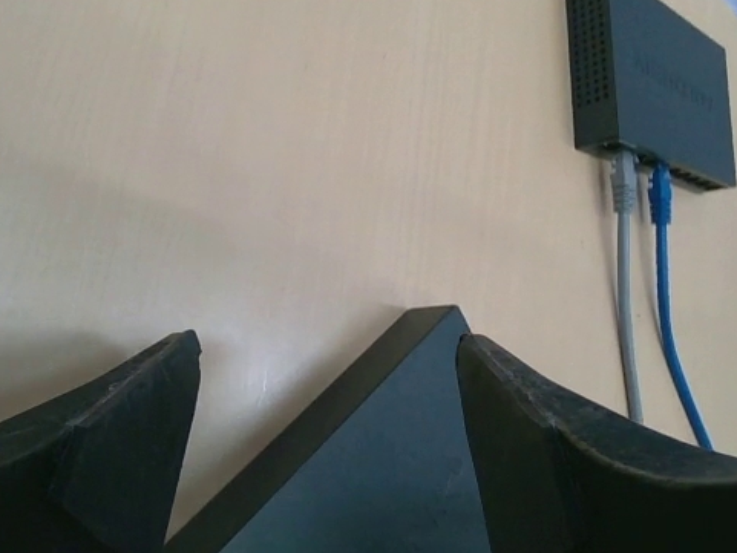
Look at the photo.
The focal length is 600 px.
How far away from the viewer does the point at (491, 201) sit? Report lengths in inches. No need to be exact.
11 inches
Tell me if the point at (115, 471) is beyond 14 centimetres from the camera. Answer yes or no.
No
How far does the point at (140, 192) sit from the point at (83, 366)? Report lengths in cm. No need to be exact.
5 centimetres
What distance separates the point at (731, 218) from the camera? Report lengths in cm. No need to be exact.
46 centimetres
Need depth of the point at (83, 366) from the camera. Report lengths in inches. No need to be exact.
6 inches
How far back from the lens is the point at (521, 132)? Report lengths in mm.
294 millimetres
